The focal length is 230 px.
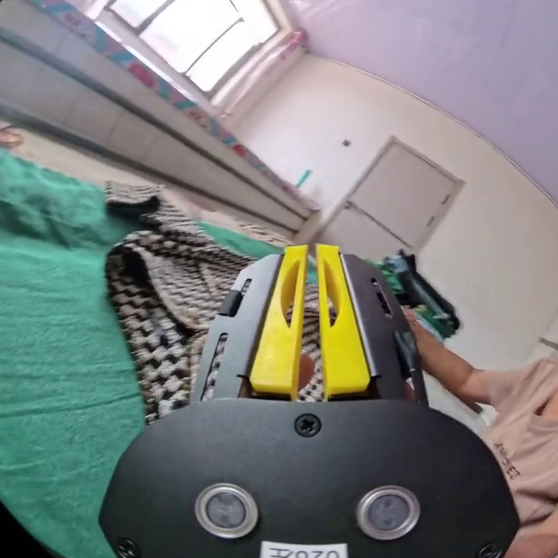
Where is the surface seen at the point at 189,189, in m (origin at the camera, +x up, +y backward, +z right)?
(0.629, -1.524, -0.672)

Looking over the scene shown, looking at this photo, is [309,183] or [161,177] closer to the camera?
[161,177]

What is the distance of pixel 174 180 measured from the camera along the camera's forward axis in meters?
1.378

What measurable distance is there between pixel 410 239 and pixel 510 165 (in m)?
2.136

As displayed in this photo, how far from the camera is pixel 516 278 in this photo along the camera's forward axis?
201.4 cm

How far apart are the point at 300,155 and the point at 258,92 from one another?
5.136 ft

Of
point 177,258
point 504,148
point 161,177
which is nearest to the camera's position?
point 177,258

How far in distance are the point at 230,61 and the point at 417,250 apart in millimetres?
4157

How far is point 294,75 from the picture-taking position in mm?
3120

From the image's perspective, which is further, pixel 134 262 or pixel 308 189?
pixel 308 189

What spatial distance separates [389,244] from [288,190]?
5.059 feet

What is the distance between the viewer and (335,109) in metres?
2.925

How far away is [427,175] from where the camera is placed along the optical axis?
2.509 meters

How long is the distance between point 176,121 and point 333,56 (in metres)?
3.795

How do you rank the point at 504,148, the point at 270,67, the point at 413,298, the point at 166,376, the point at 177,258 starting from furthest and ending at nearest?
the point at 270,67
the point at 504,148
the point at 413,298
the point at 177,258
the point at 166,376

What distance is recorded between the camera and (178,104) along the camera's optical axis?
992 mm

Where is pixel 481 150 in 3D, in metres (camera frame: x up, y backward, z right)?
(1.846, -2.104, 2.956)

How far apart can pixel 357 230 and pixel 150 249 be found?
2947mm

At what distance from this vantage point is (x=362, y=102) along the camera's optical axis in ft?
9.026

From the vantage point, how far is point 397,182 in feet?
8.836

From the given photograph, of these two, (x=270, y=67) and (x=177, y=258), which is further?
(x=270, y=67)

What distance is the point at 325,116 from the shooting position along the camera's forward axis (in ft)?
9.820

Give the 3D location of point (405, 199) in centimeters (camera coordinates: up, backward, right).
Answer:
(108.3, -266.7, 172.9)
